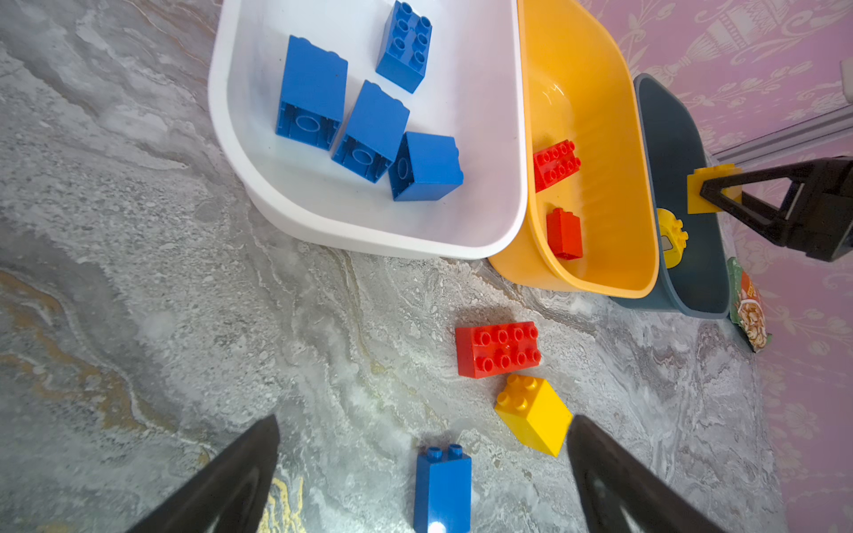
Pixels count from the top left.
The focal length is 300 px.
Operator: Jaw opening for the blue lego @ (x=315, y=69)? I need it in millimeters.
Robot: 31 millimeters.
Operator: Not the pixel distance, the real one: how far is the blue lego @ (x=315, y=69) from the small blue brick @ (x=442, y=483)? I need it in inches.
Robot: 9.1 inches.
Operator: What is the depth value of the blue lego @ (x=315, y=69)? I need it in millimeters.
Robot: 162 millimeters.
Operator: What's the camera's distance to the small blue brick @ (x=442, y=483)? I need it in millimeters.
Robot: 178 millimeters.
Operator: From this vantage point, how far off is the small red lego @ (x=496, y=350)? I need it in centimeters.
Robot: 21.3 centimeters.
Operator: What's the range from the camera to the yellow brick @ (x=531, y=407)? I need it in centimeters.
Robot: 20.3 centimeters.
